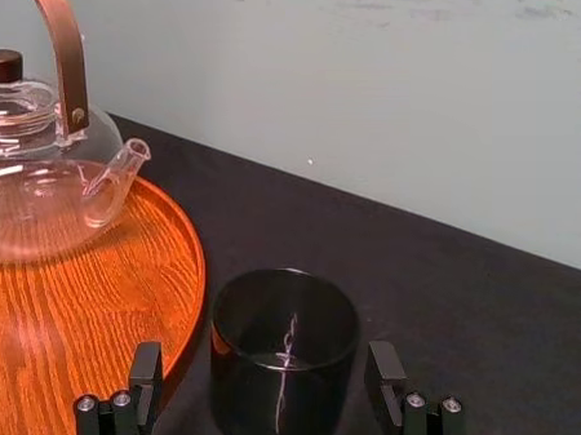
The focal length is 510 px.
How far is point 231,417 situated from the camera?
0.23 meters

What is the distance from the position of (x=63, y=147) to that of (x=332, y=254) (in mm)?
194

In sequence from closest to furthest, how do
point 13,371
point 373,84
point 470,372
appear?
point 13,371
point 470,372
point 373,84

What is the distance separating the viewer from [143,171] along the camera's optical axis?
0.45 metres

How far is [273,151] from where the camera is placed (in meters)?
0.48

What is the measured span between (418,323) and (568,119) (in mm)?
177

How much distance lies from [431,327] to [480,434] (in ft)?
0.24

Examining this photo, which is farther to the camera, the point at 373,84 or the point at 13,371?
the point at 373,84

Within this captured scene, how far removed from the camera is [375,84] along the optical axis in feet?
1.35

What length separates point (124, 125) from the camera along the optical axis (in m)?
0.54

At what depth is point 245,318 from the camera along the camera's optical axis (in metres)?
0.26

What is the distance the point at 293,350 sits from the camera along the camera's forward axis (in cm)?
27.5

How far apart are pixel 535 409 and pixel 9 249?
307 mm

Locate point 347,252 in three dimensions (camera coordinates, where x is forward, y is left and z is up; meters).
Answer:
(0.372, -0.040, -0.025)

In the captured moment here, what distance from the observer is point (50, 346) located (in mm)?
263

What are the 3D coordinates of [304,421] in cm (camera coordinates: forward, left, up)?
(21.5, -0.5, -8.5)

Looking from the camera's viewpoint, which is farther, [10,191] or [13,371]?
[10,191]
